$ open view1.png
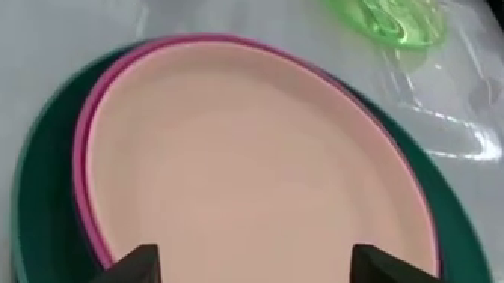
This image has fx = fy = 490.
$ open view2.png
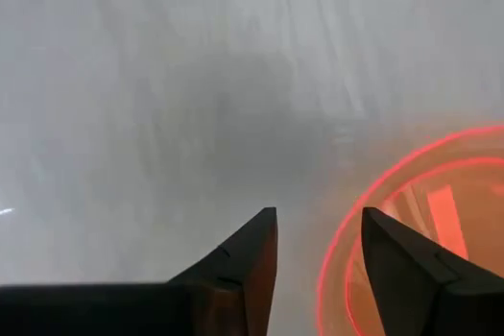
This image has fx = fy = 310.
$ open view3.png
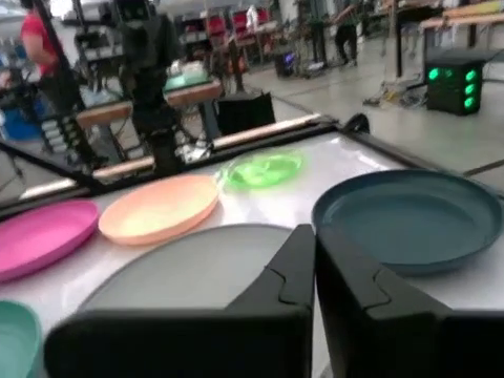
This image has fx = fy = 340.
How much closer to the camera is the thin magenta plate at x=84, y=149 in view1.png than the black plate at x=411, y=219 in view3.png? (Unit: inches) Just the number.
7.7
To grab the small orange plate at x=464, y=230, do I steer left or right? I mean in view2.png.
right
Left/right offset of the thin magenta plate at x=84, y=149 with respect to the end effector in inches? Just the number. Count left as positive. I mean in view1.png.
2.5
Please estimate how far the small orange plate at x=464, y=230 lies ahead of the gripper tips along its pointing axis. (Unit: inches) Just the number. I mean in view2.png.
1.5
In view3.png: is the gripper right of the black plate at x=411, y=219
no
